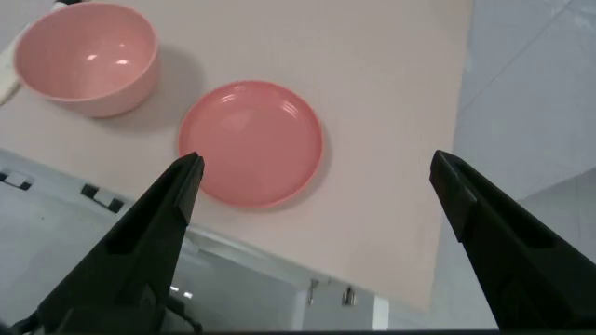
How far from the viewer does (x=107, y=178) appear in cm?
35.5

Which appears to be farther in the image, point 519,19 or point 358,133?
point 519,19

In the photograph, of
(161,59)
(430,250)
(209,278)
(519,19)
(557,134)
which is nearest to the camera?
(430,250)

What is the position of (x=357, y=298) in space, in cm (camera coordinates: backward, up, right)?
(-40.6, -17.5, 8.4)

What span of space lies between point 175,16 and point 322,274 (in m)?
0.42

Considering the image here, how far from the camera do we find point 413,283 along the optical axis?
328 mm

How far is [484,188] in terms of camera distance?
0.323ft

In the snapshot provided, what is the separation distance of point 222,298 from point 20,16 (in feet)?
2.78

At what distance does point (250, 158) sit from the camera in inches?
14.75

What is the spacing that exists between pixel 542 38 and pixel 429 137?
45.7cm

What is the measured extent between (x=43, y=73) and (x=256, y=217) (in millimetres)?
299

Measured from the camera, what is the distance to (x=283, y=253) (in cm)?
33.3

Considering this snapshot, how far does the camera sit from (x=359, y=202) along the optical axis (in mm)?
360

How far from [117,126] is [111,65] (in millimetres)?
92

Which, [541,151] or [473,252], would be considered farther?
[541,151]

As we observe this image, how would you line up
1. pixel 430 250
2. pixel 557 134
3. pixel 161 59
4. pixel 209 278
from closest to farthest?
1. pixel 430 250
2. pixel 161 59
3. pixel 557 134
4. pixel 209 278

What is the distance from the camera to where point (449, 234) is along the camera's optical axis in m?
1.07

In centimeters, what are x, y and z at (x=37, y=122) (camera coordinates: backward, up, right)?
(-37.7, 5.7, -31.9)

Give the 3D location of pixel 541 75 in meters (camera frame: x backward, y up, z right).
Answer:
(-0.685, 0.211, 0.565)

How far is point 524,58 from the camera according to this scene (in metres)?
0.67

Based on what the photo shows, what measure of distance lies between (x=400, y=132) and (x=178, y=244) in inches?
13.91

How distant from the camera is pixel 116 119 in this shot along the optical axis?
1.261 feet

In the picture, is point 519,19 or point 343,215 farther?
point 519,19
